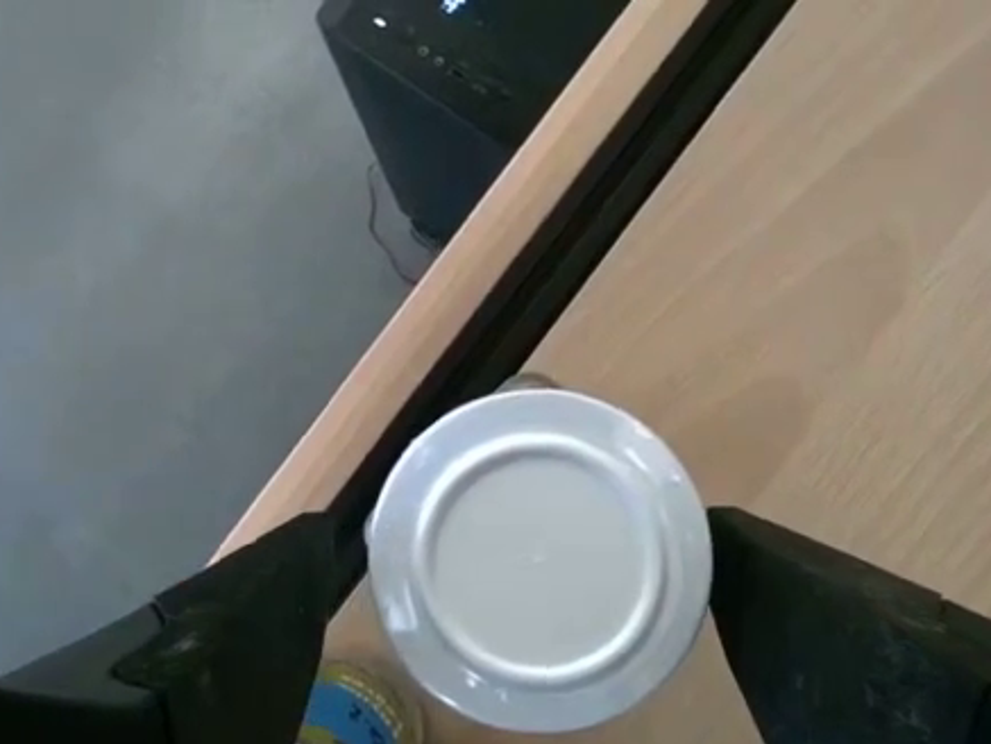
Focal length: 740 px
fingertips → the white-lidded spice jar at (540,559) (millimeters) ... 19
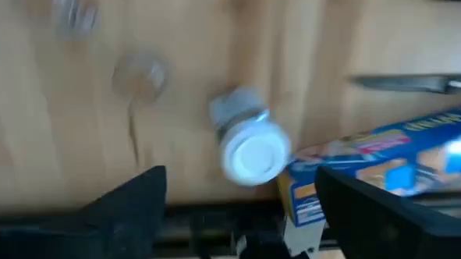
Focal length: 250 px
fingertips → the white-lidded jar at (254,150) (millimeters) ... 61
